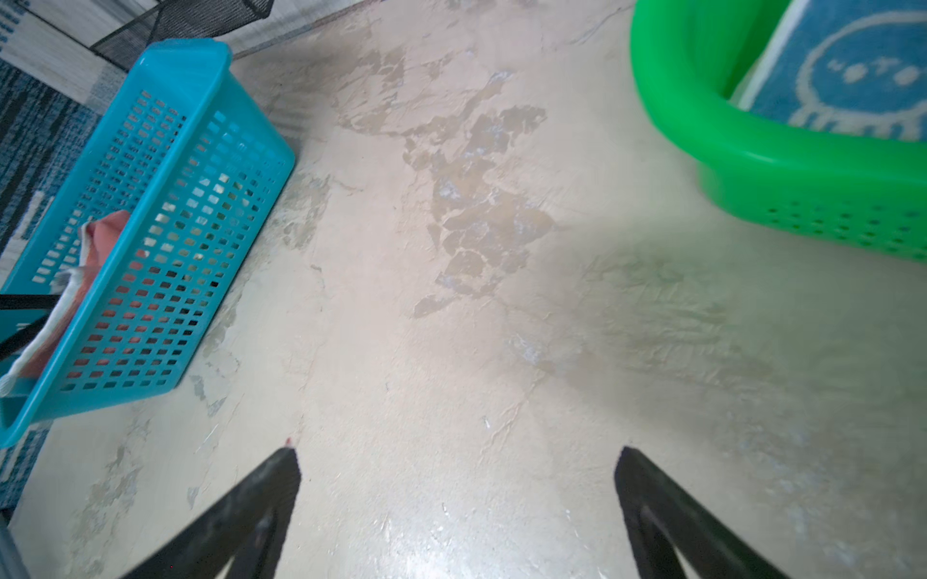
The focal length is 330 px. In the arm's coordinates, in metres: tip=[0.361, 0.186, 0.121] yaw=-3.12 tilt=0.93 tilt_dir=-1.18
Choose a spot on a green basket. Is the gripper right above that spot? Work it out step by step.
Green basket: at (838, 187)
Spot straight below the gripper: (538, 448)
Offset right in the picture ≈ 0.105 m
Offset up in the picture ≈ 0.064 m
Picture right, in the arm's axes = (cos(yaw), sin(yaw)) = (cos(-3.12), sin(-3.12)) = (-1.000, -0.022)
Picture up, in the arm's axes = (-sin(yaw), cos(yaw)) = (0.022, -1.000)
Move = offset right × picture right + offset up × picture up = 0.105 × (-1.000, -0.022) + 0.064 × (0.022, -1.000) = (-0.104, -0.066) m
Target = tip + move = (0.361, 0.186) + (-0.104, -0.066) = (0.257, 0.120) m
Distance to move = √((-0.104)² + (-0.066)²) = 0.123 m
Lined up (within 0.02 m)? 0.123 ≥ 0.02, so no
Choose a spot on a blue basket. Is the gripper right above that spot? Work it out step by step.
Blue basket: at (188, 159)
Spot straight below the gripper: (538, 448)
Offset right in the picture ≈ -0.251 m
Offset up in the picture ≈ 0.208 m
Picture right, in the arm's axes = (cos(yaw), sin(yaw)) = (cos(-3.12), sin(-3.12)) = (-1.000, -0.022)
Picture up, in the arm's axes = (-sin(yaw), cos(yaw)) = (0.022, -1.000)
Move = offset right × picture right + offset up × picture up = -0.251 × (-1.000, -0.022) + 0.208 × (0.022, -1.000) = (0.256, -0.202) m
Target = tip + move = (0.361, 0.186) + (0.256, -0.202) = (0.617, -0.016) m
Distance to move = √(0.256² + (-0.202)²) = 0.326 m
Lined up (within 0.02 m)? 0.326 ≥ 0.02, so no
